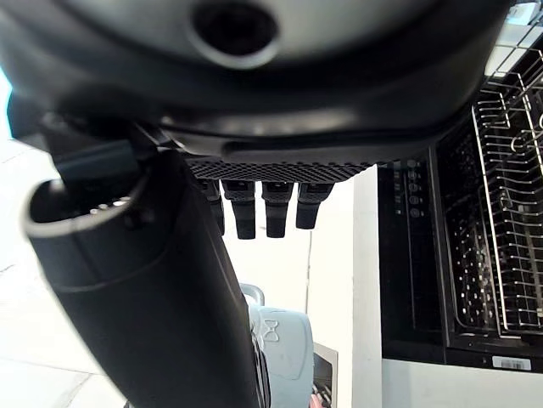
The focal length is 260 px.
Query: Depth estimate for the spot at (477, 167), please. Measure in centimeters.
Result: 46.1 cm
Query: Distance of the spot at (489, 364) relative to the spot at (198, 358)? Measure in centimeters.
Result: 45.5 cm
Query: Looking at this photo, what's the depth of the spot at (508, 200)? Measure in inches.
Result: 17.2 in
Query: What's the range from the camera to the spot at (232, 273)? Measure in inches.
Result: 3.1 in
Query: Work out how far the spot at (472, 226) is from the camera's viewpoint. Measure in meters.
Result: 0.434 m
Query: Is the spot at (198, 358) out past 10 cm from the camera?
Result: no
